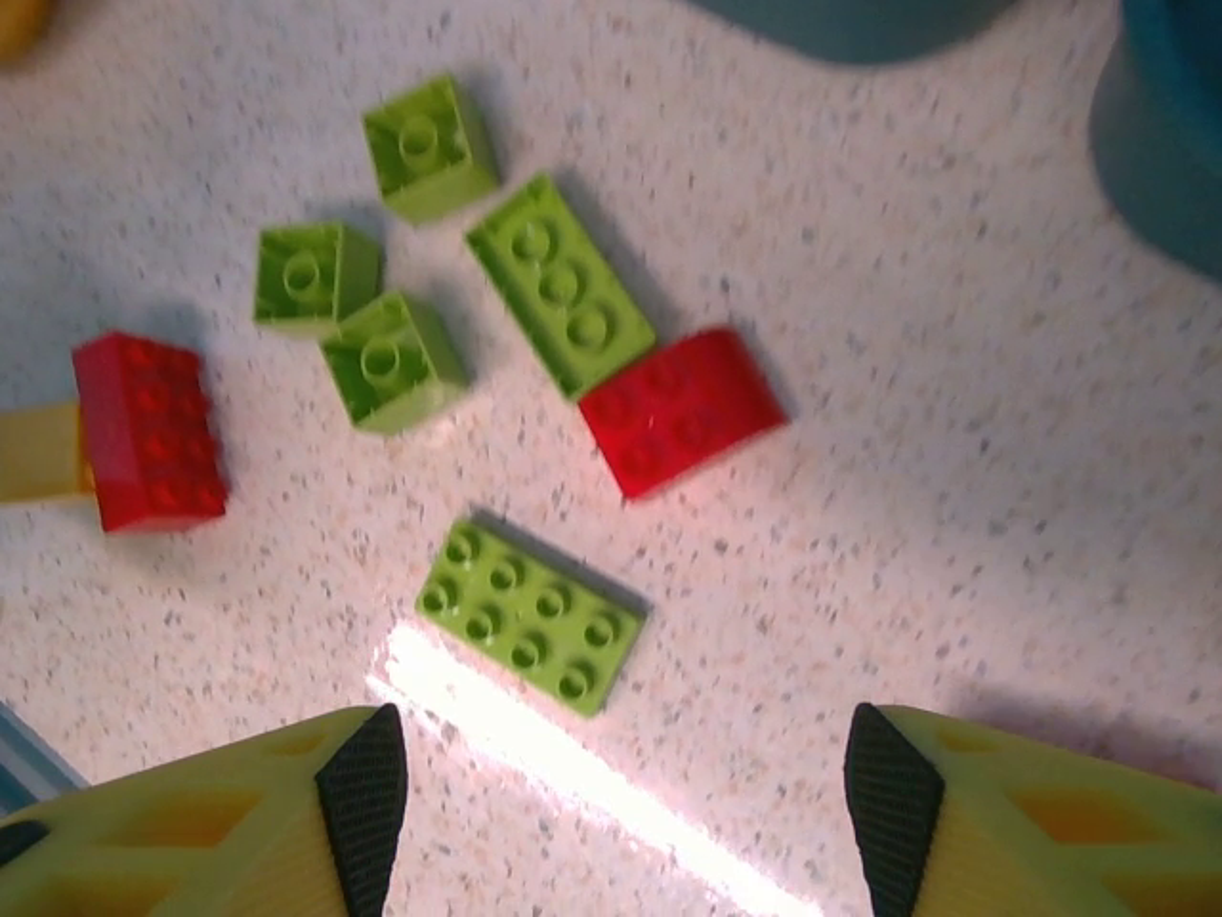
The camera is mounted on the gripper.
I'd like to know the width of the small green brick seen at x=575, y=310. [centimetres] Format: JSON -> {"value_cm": 3.1}
